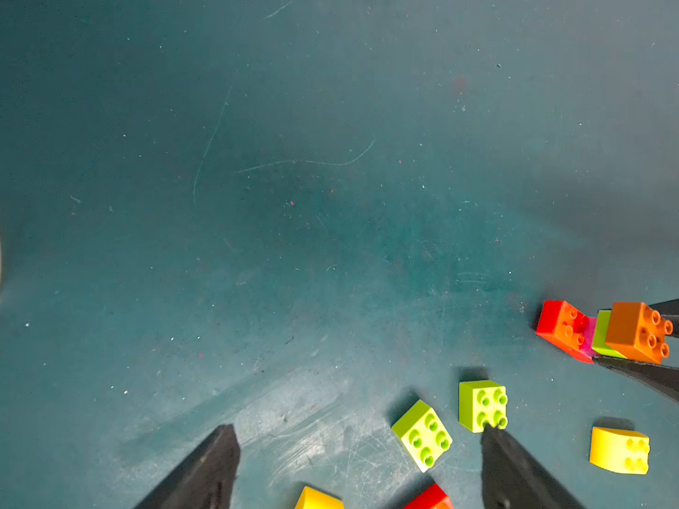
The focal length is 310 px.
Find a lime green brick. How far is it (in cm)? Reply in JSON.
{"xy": [424, 436], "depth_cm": 23.1}
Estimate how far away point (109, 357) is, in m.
0.188
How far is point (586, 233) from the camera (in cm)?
30.7
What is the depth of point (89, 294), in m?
0.187
